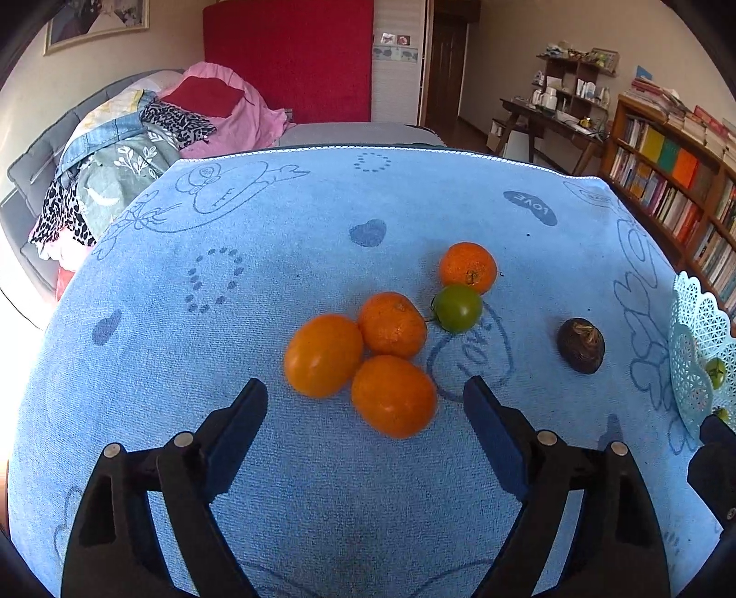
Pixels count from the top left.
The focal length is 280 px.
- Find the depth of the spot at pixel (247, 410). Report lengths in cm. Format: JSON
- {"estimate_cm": 8.6}
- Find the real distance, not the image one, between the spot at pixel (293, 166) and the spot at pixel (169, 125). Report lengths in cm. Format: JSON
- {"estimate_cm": 93.8}
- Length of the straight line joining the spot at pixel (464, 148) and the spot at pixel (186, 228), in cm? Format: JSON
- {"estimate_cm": 333.5}
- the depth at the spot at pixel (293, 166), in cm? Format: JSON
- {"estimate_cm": 31.9}
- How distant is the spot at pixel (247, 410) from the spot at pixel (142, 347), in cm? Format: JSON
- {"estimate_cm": 13.1}
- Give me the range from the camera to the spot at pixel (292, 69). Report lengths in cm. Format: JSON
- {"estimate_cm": 200.9}
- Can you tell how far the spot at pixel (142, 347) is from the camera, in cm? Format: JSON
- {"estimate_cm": 15.0}
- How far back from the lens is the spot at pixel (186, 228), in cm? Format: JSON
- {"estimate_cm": 22.9}
